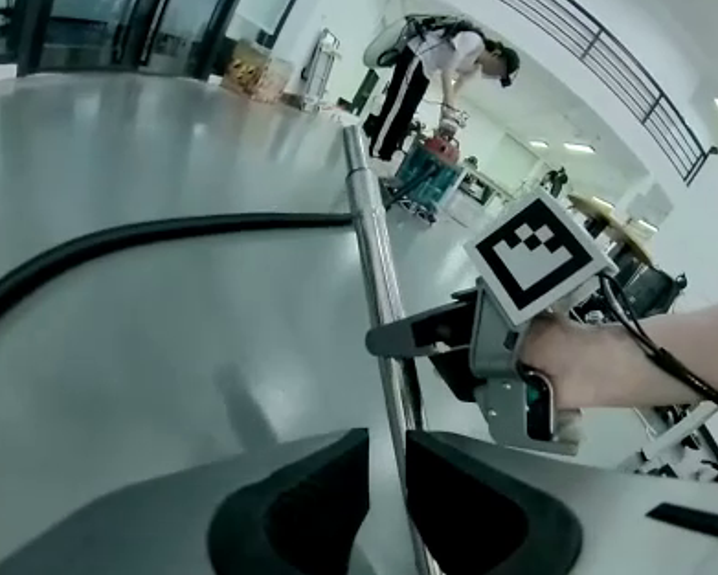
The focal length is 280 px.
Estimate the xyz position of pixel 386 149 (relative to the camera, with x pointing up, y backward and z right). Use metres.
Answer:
(1.004, -1.899, 0.186)

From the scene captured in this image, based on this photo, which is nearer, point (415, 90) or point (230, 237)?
point (230, 237)

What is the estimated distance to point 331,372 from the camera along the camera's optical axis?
45.8 cm

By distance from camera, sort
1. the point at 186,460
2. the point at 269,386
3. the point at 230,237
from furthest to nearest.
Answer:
the point at 230,237, the point at 269,386, the point at 186,460

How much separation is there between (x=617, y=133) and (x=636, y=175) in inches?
47.96

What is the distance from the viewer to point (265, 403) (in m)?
0.365

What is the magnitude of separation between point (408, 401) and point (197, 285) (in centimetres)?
41.3

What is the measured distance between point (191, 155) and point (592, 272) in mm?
1136

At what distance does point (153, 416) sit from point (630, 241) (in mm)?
2886

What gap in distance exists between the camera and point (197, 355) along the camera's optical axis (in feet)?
1.216

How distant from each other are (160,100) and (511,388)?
1974 millimetres

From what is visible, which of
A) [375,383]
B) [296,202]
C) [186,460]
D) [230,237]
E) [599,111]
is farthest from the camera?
[599,111]

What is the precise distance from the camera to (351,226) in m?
0.971

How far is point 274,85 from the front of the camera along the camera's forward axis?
2.574 m

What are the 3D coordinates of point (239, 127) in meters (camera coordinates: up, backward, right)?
(0.905, -1.421, -0.690)

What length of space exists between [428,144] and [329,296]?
1.220m

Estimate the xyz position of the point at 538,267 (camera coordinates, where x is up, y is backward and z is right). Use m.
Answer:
(0.013, -0.143, 0.105)

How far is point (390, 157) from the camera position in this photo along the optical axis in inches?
76.83

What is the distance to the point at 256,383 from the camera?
383 mm

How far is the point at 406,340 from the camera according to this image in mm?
226

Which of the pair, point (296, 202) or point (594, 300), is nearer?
point (296, 202)

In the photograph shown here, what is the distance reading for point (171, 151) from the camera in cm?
82.7

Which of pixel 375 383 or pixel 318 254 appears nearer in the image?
pixel 375 383
